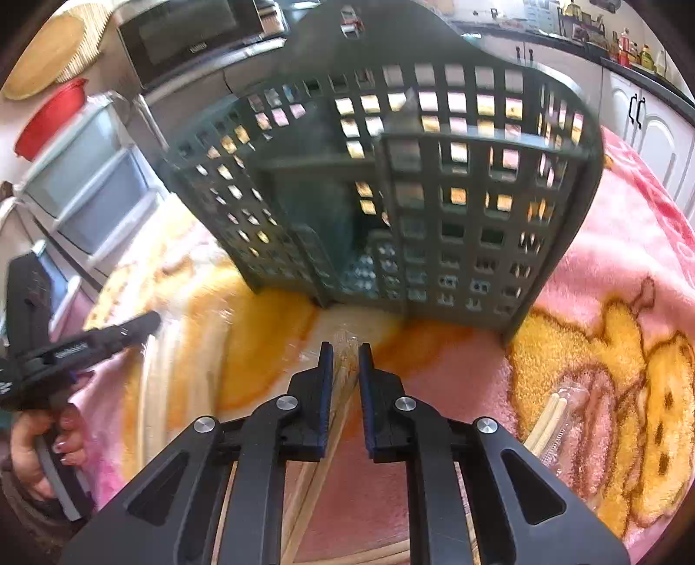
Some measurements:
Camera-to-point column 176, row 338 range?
18.0 cm
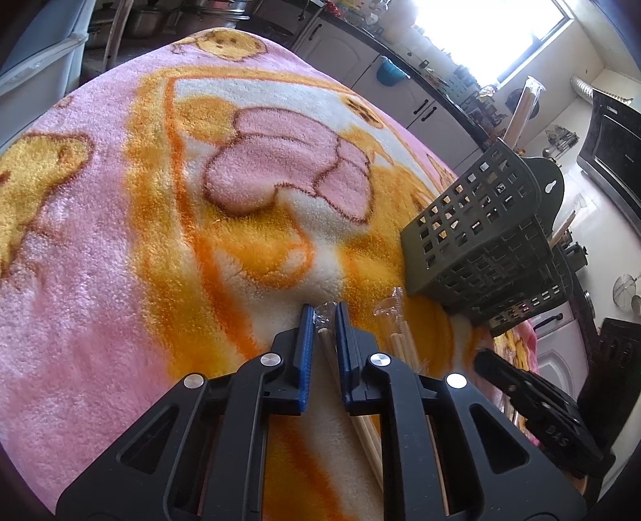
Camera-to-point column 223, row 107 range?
16.5 cm
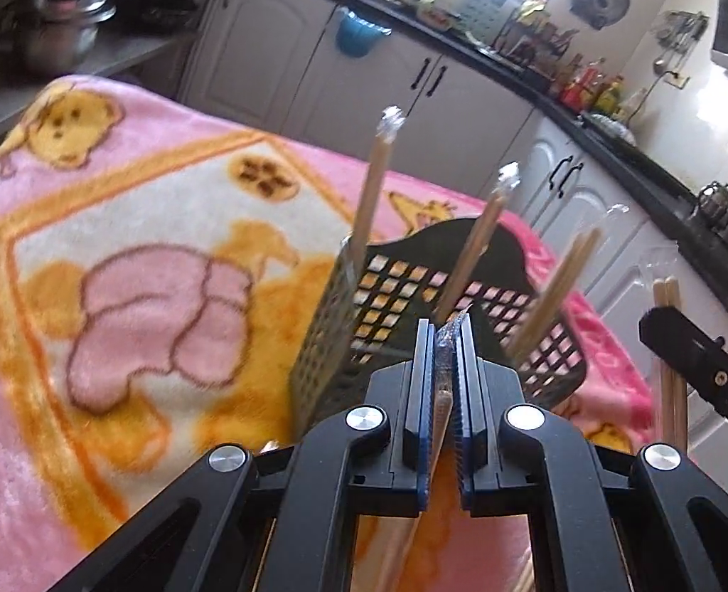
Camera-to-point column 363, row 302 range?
29.1 cm
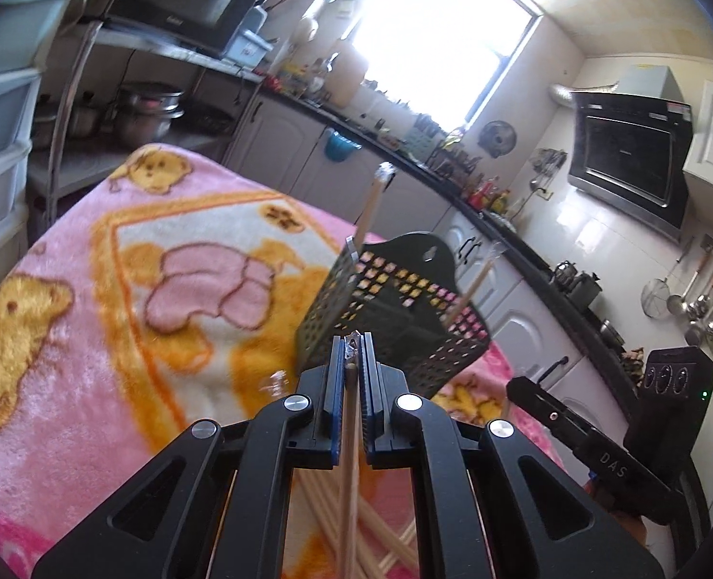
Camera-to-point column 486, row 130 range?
179.5 cm
